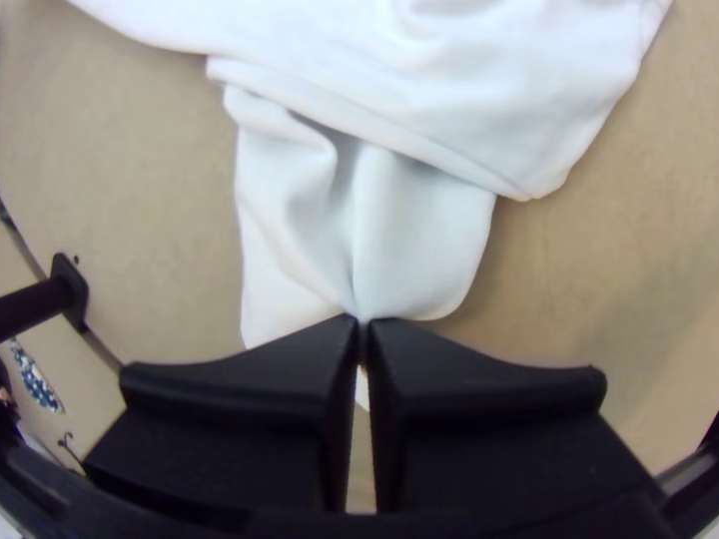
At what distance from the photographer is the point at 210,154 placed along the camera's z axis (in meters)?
0.156

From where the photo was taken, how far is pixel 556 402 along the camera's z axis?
1.50 inches

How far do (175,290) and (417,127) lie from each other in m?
0.158

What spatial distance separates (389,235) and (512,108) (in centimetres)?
6.9

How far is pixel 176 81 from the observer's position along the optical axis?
147 mm

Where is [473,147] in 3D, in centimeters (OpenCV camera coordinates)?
(4.3, -4.5, 11.6)

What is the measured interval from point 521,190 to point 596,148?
0.059 metres

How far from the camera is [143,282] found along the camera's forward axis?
18.2 centimetres

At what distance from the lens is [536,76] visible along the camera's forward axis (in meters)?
0.109

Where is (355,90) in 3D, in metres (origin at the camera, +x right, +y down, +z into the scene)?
(-0.002, -0.065, 0.113)

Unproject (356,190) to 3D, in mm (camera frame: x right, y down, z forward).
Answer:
(-1, -27, 115)

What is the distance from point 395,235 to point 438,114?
4.7 centimetres

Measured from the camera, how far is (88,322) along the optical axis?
0.202m

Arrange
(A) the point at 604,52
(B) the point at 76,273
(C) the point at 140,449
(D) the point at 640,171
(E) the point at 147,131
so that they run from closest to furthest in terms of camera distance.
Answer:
(C) the point at 140,449 → (A) the point at 604,52 → (D) the point at 640,171 → (E) the point at 147,131 → (B) the point at 76,273

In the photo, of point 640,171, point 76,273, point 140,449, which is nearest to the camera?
point 140,449

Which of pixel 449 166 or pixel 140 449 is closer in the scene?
pixel 140 449

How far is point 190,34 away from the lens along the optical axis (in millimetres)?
123

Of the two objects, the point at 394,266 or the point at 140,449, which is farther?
the point at 394,266

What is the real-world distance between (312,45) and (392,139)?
2.12 inches

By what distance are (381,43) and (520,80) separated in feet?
0.189

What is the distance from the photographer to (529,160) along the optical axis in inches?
4.72

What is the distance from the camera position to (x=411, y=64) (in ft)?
0.365
